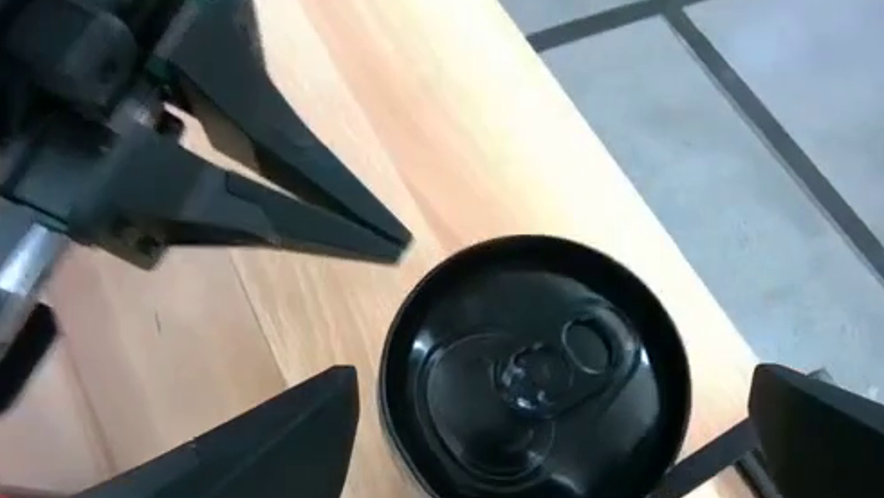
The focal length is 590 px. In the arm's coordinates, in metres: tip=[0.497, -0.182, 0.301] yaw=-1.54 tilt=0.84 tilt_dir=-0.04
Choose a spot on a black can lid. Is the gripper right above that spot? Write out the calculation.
Black can lid: pixel (534, 381)
Going straight down, the gripper lands at: (548, 435)
Error right in the picture ≈ -0.003 m
Error up in the picture ≈ 0.012 m
Picture right, in the arm's axes = (cos(yaw), sin(yaw)) = (cos(-1.54), sin(-1.54)) = (0.031, -1.000)
Picture up, in the arm's axes = (-sin(yaw), cos(yaw)) = (1.000, 0.031)
Move = error right × picture right + error up × picture up = -0.003 × (0.031, -1.000) + 0.012 × (1.000, 0.031) = (0.012, 0.003) m
New position = tip + move = (0.497, -0.182) + (0.012, 0.003) = (0.509, -0.179) m
Length of the move = √(0.012² + 0.003²) = 0.012 m
Lined up (within 0.02 m)? 0.012 < 0.02, so yes
